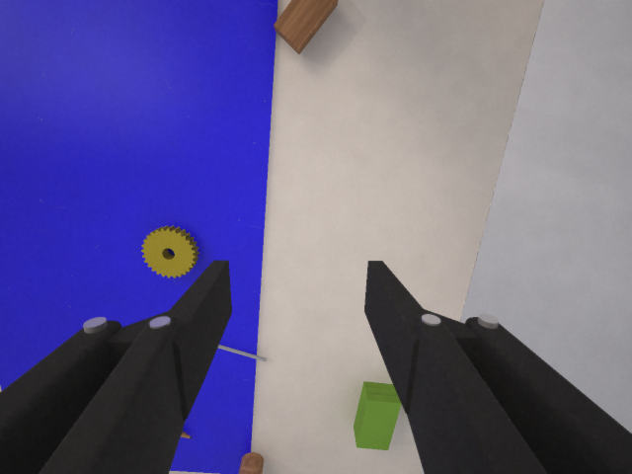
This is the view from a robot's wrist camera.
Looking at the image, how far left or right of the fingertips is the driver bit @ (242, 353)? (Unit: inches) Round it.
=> left: 3
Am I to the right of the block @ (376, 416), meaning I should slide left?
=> no
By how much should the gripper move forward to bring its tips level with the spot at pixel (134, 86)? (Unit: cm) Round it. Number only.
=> 18
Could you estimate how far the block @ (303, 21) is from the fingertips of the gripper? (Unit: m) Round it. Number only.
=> 0.22
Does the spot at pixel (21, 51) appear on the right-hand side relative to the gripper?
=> no
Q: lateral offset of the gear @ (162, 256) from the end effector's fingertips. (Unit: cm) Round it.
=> left: 13
